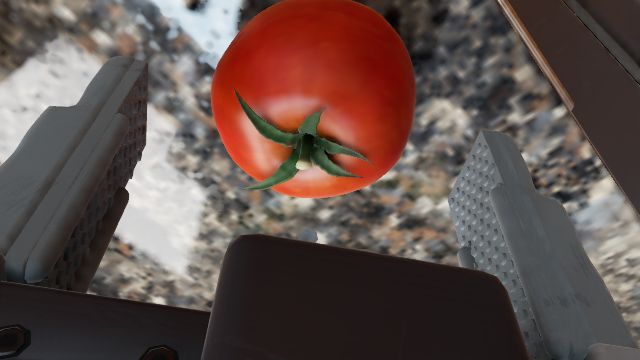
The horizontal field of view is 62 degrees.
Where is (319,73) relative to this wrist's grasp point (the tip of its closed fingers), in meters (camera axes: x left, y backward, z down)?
(-0.002, 0.012, -0.016)

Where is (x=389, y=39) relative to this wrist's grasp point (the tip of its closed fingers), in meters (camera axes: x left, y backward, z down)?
(-0.024, -0.003, -0.029)

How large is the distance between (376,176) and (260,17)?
0.061 m

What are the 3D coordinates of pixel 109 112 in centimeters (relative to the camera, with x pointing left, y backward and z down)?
(4.8, -12.1, -1.5)

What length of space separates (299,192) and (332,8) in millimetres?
58

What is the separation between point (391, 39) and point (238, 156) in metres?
0.059

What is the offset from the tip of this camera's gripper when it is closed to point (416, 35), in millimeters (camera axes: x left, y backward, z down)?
(-37, -31, -38)

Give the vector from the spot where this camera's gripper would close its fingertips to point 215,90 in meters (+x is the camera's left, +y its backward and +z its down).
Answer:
(0.029, -0.004, -0.014)

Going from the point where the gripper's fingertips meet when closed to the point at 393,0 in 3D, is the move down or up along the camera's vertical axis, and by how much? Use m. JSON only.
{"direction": "up", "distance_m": 0.048}

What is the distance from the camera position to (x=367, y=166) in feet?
0.534

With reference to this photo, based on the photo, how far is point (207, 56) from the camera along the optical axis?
0.639 feet

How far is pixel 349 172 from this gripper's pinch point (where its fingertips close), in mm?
17

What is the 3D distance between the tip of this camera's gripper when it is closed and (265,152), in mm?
16

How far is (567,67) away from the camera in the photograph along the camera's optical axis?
2.133 ft

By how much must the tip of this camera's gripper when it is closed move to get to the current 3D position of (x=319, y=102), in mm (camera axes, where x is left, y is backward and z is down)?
(-2, 9, -9)

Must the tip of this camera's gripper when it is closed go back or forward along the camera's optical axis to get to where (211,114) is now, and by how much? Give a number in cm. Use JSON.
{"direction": "forward", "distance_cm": 5.3}

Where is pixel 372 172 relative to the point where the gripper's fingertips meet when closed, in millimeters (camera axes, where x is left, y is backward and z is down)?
(-19, -9, 11)

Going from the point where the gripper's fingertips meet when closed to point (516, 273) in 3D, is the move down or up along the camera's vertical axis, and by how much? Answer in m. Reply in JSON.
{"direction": "down", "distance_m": 0.034}

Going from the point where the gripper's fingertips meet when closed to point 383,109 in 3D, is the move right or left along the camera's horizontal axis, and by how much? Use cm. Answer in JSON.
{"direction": "right", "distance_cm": 2.1}

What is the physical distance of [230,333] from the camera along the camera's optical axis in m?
0.046
